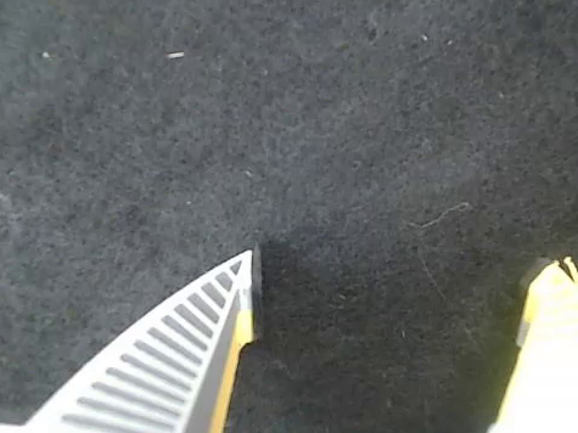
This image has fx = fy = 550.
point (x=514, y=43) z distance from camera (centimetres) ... 11.3
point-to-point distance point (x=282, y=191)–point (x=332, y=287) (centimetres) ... 2.4
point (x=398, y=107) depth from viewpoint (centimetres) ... 11.6
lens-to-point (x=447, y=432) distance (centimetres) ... 12.9
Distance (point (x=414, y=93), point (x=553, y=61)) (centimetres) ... 2.9
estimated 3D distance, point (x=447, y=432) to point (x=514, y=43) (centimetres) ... 8.7
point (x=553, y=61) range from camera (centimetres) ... 11.3
